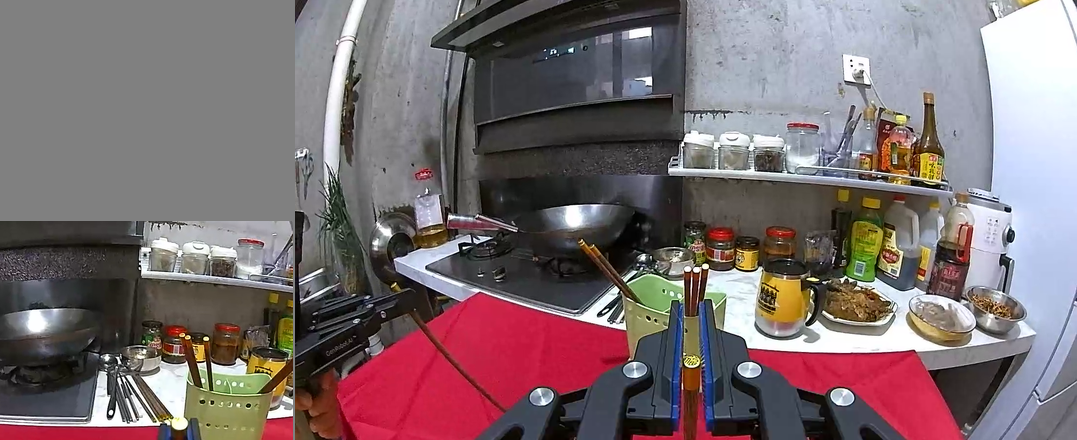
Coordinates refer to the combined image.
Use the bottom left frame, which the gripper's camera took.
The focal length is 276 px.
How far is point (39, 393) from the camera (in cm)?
58.8
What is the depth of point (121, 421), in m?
0.539
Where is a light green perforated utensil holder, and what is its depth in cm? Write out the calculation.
Position in the image: (227, 419)
Edge pixels: (184, 404), (266, 419)
Apparent span = sqrt((266 - 184)^2 + (419 - 404)^2) = 83 px
Physical span ≈ 13.4 cm
Distance = focal length * physical span / apparent span = 276 * 13.4 / 83 = 44.6 cm
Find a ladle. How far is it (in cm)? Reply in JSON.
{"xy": [111, 403], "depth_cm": 60.0}
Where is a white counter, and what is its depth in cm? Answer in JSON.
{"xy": [131, 417], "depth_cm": 55.2}
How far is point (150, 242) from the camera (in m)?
0.808
